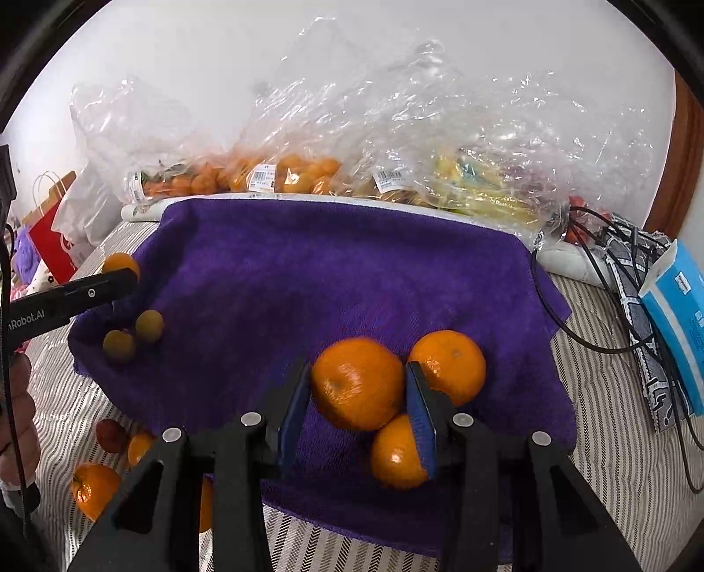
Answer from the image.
Prompt: Which vertical direction in the frame gets the large orange at (355,378) over to the purple towel at (253,287)?
Response: up

Prompt: Moving the purple towel at (253,287) so it sits at the large orange at (355,378): farther from the camera, or closer to the camera?
Response: closer

Prompt: Does the large orange at (355,378) span less than 60 millimetres in width?
Response: Yep

